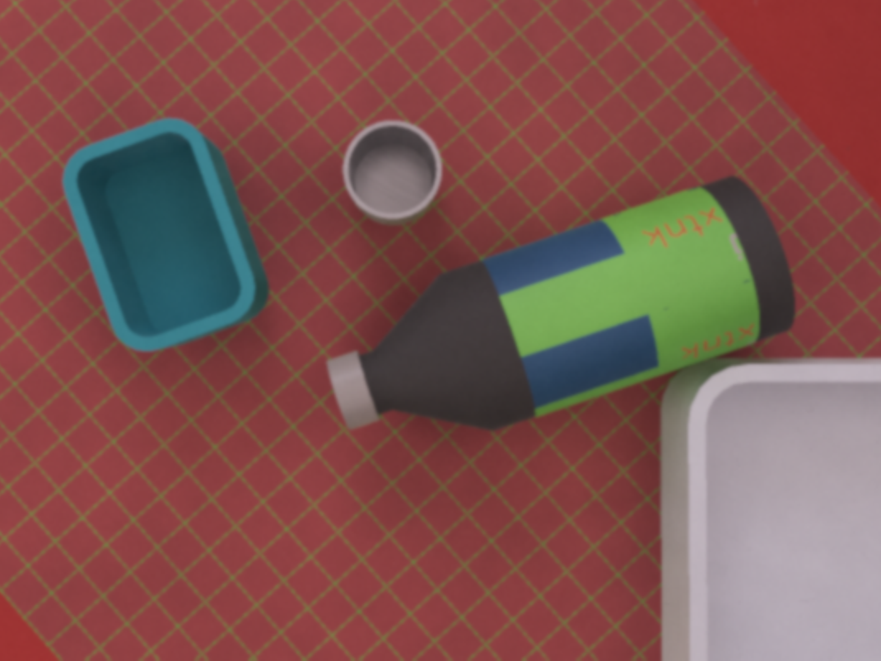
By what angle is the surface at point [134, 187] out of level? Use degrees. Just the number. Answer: 0
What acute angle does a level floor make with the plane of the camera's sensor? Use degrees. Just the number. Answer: 3
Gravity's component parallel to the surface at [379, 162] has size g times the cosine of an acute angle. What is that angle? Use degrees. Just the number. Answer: 90
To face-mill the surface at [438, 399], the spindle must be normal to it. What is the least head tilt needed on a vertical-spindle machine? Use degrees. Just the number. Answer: 44
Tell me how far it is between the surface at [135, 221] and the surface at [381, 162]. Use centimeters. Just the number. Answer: 11.1
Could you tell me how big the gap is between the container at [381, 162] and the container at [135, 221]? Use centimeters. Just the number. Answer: 4.8
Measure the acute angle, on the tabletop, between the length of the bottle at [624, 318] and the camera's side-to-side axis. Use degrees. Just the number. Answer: 19
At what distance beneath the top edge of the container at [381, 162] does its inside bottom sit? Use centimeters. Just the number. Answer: 4.8
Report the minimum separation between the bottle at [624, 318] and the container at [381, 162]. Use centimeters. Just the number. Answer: 2.6
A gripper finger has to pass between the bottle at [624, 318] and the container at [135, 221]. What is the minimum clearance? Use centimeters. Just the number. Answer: 3.7
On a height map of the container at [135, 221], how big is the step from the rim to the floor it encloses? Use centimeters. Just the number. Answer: 4.4
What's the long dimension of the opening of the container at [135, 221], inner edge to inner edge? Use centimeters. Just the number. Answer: 7.6
